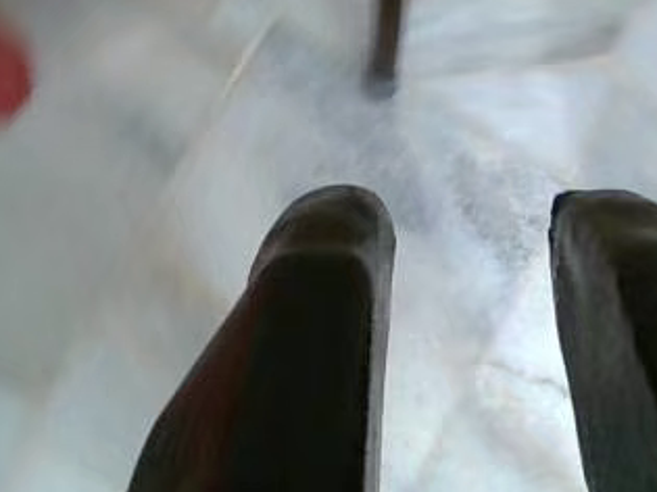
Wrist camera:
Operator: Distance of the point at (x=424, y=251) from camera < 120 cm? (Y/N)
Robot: Y
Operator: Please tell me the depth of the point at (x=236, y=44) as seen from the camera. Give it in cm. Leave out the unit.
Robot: 65.5
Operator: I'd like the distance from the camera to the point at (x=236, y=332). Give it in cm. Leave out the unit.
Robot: 6.9
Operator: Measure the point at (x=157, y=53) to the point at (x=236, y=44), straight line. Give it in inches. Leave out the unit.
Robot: 2.4
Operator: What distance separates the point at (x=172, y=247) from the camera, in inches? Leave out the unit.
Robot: 26.0
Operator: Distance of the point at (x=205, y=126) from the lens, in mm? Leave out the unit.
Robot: 658
